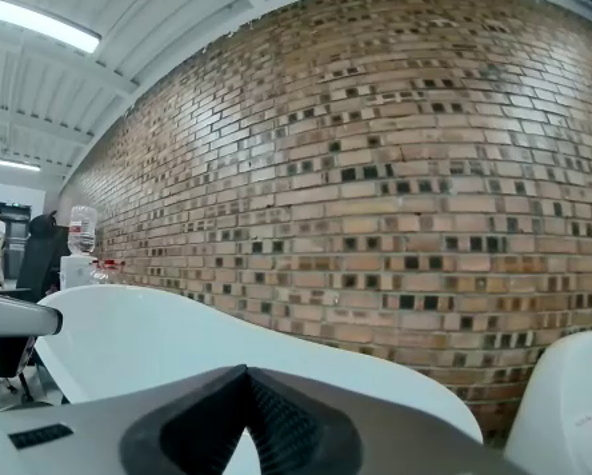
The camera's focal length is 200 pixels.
**Question:** For this image, is the camera closer to pixel [110, 272] or not, when compared with pixel [367, 228]?
**Answer:** No

**Question:** How far from the camera would you say pixel [294, 172] is (metres)? Answer in a sentence.
**Answer:** That's 0.777 metres.

**Question:** Pixel [108, 175] is how far from the camera (metres)? Tell me briefly.
**Answer:** 1.462 metres from the camera.

